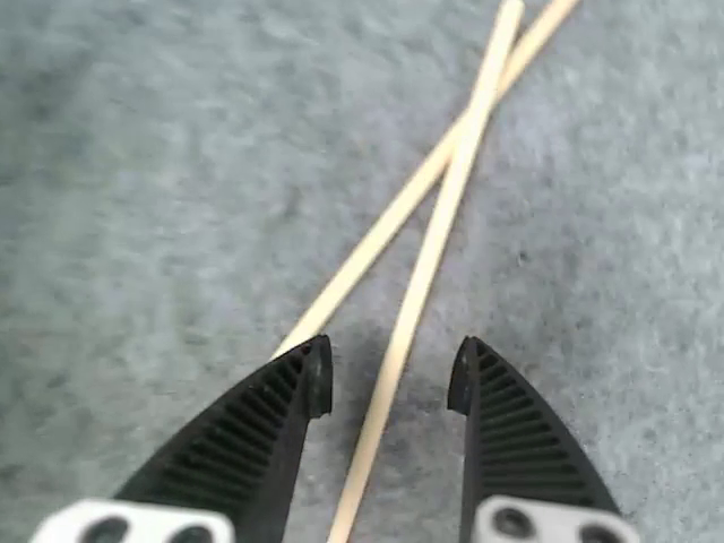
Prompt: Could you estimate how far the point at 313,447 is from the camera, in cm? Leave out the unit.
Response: 16.1

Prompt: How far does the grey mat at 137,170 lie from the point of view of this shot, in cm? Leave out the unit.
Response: 14.6

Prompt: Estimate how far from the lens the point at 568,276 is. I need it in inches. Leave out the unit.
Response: 6.8

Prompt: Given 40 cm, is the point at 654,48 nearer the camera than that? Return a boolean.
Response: true

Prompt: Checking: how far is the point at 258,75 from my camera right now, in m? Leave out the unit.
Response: 0.151

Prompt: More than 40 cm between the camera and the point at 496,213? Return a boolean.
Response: false

